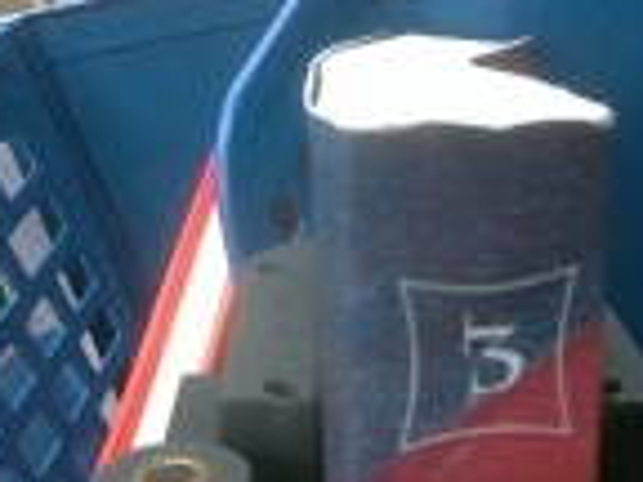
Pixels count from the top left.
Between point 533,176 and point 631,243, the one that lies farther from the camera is point 631,243.
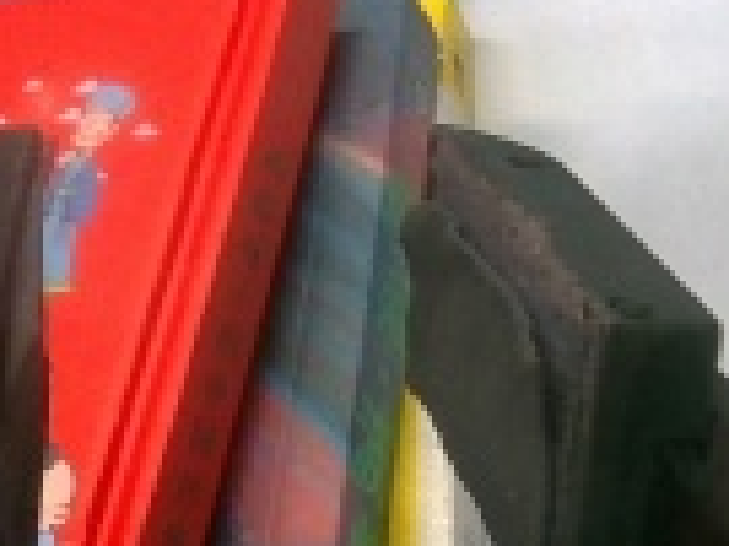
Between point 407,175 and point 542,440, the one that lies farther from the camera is point 407,175.
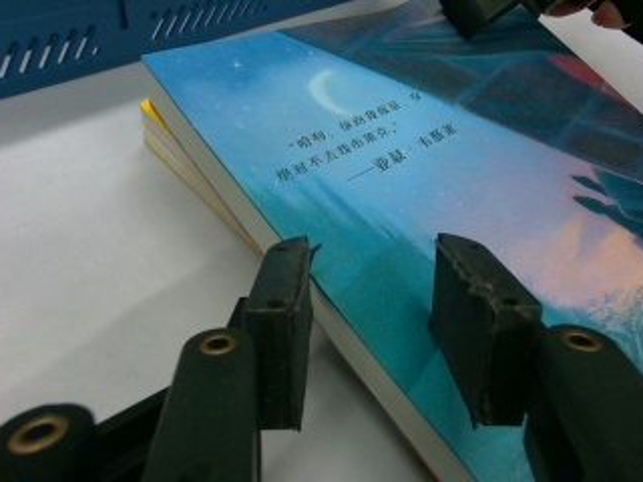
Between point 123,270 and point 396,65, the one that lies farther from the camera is point 396,65.
